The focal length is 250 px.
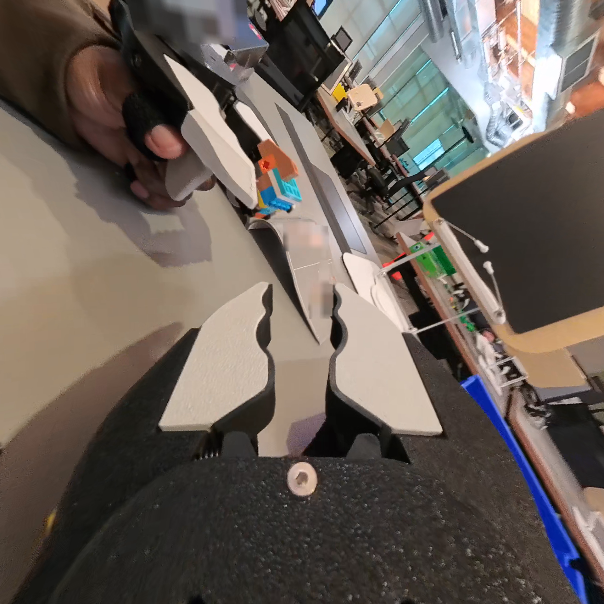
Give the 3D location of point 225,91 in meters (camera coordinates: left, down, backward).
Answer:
(0.055, -0.152, -0.183)

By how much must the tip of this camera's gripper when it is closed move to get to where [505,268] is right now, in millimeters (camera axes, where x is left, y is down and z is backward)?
(-342, -47, -280)

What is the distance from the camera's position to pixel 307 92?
6.666ft

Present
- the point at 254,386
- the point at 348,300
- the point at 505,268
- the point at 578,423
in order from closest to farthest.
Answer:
the point at 254,386 < the point at 348,300 < the point at 505,268 < the point at 578,423

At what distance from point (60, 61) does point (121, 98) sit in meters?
0.049

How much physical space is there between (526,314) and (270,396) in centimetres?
49.3

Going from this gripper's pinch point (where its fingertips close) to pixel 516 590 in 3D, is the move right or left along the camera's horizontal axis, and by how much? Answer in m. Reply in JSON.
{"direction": "right", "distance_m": 0.033}

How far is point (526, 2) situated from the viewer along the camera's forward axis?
11.718ft

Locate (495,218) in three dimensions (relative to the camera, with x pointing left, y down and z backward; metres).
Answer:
(-0.338, -0.146, -0.442)

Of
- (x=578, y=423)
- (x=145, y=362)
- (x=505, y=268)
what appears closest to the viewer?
(x=145, y=362)

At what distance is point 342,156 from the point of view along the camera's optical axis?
2.450 metres

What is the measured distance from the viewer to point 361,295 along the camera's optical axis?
462mm

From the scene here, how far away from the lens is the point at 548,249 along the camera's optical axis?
15.89 inches

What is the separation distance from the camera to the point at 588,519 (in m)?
1.191

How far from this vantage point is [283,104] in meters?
0.695

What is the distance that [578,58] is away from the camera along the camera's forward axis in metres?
2.840

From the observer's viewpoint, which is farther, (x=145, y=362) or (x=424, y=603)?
(x=145, y=362)

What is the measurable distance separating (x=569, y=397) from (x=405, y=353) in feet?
7.993

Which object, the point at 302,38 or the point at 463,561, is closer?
the point at 463,561

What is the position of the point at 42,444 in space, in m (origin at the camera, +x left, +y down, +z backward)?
(0.127, 0.069, -0.124)

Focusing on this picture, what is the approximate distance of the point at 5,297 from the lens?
0.138 meters

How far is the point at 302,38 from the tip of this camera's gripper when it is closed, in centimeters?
235.1

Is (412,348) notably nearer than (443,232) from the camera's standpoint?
Yes

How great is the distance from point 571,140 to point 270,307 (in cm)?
60.8

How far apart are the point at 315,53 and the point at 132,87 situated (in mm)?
2316

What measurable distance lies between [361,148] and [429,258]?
1.444 metres

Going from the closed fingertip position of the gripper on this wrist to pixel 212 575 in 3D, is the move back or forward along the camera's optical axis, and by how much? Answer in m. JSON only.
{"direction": "back", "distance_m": 0.106}
